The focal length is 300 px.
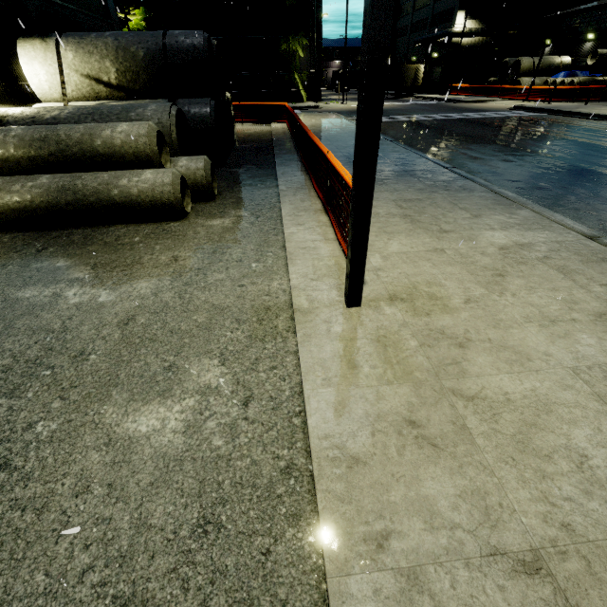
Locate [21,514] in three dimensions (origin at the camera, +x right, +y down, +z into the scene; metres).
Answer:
(-1.96, 1.47, 2.11)

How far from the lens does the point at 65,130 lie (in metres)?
6.01

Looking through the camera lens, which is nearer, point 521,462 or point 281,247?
point 521,462

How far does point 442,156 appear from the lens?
11.6 m

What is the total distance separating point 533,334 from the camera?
323 centimetres

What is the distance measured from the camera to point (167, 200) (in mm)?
6156

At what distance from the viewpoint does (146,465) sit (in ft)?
7.77

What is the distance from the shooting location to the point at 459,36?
3928cm

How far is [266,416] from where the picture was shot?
268cm

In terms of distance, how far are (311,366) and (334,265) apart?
202cm

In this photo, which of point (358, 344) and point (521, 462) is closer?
point (521, 462)

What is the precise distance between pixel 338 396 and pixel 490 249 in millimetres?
3804

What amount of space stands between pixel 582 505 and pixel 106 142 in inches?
328

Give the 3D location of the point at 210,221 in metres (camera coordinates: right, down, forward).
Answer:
(-1.99, -1.75, 6.47)

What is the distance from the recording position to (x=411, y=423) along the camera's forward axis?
96.0 inches

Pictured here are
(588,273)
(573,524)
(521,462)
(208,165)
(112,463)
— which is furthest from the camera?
(208,165)

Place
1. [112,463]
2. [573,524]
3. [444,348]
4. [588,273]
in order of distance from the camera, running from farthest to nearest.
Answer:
[588,273] > [444,348] > [112,463] > [573,524]

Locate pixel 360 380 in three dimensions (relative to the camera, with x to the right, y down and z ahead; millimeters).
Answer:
(528, 711, 2793)

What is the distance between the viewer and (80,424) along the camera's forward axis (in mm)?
2666

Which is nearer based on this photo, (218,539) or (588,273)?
(218,539)

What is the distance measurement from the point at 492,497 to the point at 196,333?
3.12 meters

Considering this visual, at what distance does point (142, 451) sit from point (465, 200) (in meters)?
7.35

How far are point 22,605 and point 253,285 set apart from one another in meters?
3.46
